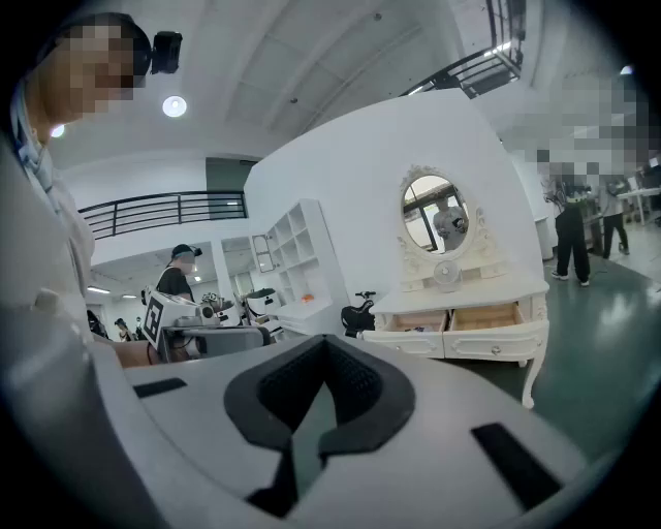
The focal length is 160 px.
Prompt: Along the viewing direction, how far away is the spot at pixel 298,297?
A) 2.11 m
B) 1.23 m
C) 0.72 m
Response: A

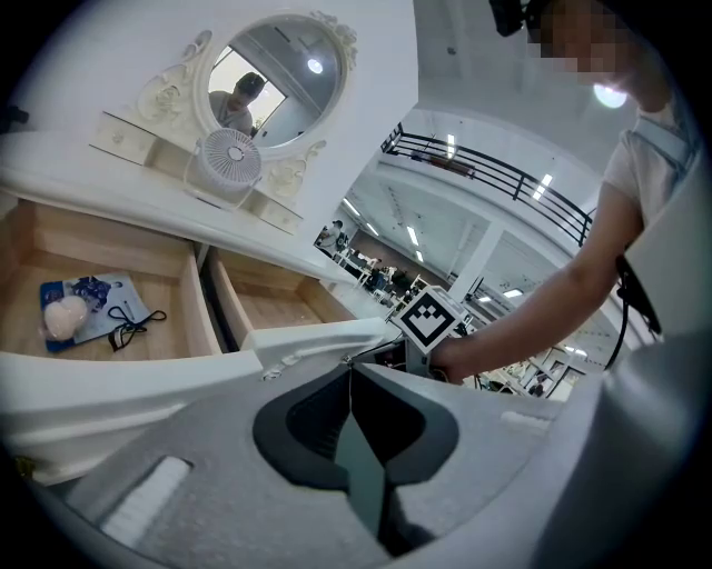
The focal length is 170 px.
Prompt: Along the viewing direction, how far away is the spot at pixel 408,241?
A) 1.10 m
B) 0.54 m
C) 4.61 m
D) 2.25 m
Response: C

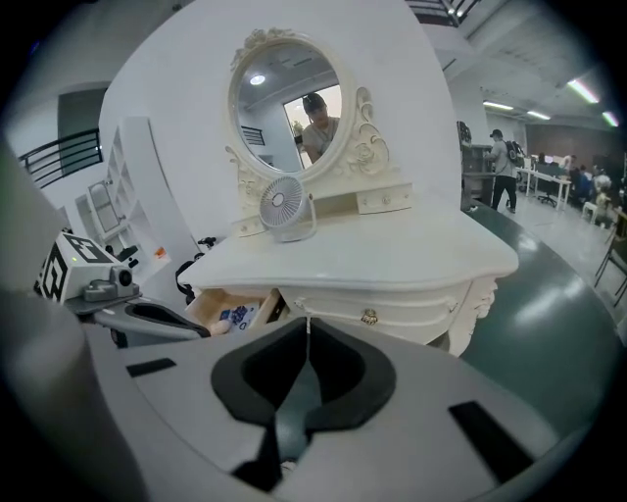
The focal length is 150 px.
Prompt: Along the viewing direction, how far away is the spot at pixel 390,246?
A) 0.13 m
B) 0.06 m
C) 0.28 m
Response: C

